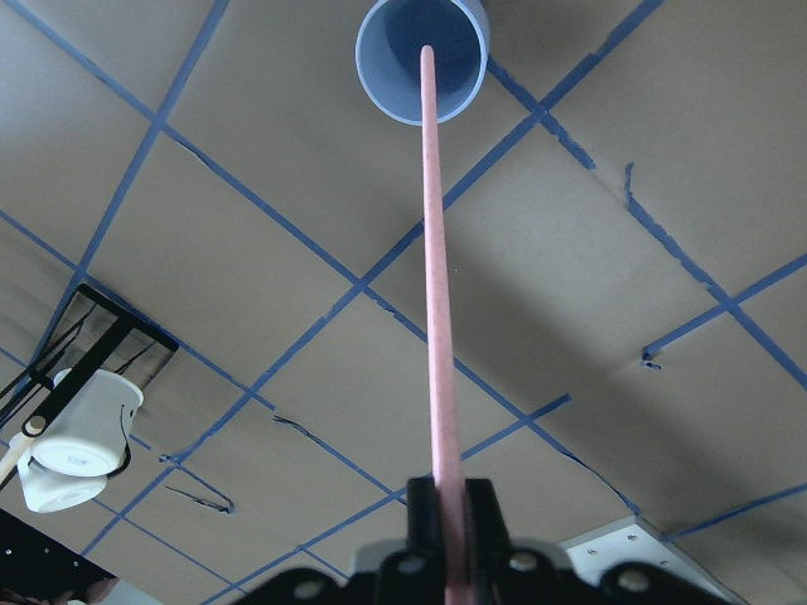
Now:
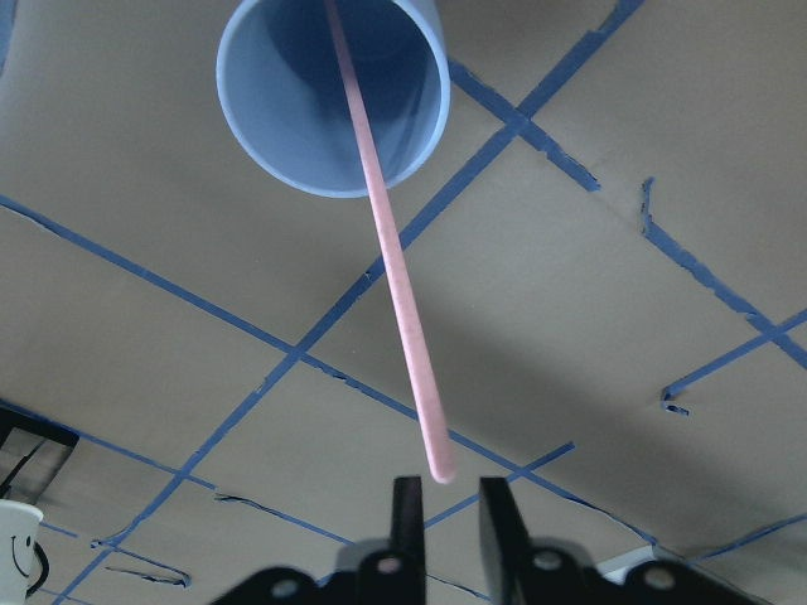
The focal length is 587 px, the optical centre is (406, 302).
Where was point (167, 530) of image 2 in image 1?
[225, 449]
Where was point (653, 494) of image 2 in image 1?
[636, 457]
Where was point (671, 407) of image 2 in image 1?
[649, 365]
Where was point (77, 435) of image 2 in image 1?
[177, 344]
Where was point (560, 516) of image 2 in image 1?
[556, 472]
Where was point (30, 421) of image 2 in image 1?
[146, 326]
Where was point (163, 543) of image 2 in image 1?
[219, 464]
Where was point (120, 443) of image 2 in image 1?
[209, 355]
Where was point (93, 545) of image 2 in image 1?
[162, 459]
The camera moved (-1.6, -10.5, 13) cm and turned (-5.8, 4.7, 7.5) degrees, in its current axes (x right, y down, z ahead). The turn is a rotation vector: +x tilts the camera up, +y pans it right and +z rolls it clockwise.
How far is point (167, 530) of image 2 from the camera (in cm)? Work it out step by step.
Match in image 1: (225, 449)
Lens distortion: small
With the camera's turn undone = (225, 449) rotated by (5.8, -4.7, -7.5) degrees = (193, 416)
Parallax in y = 416 - 530 = -114 px
Pixels from centre = 416 - 302 = 114 px
Depth = (focal length × move down - pixels from centre × move ahead) / parallax = (587 × (-10.5) - 114 × 13) / (-114) = (-6163.5 - 1482) / (-114) = -7645.5 / (-114) = 67.1 cm
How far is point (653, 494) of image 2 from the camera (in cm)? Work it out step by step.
Match in image 1: (636, 457)
Lens distortion: small
With the camera's turn undone = (636, 457) rotated by (5.8, -4.7, -7.5) degrees = (592, 365)
Parallax in y = 365 - 494 = -129 px
Pixels from centre = 365 - 302 = 63 px
Depth = (focal length × move down - pixels from centre × move ahead) / parallax = (587 × (-10.5) - 63 × 13) / (-129) = (-6163.5 - 819) / (-129) = -6982.5 / (-129) = 54.1 cm
